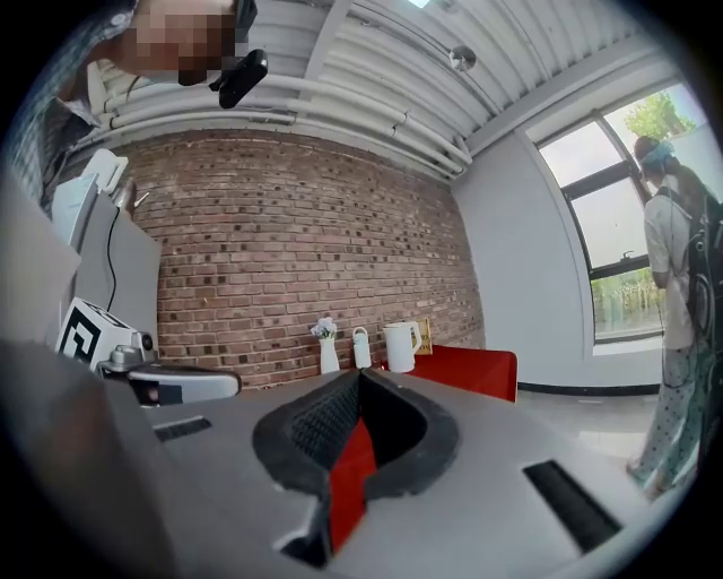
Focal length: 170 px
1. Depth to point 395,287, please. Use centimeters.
Close to 120.4cm.
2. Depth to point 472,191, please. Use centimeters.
Close to 167.5cm.
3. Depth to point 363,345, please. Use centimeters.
Close to 87.7cm.
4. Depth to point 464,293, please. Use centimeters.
Close to 159.4cm.
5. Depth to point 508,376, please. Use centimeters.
Close to 71.6cm.
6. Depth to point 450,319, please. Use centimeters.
Close to 142.1cm.
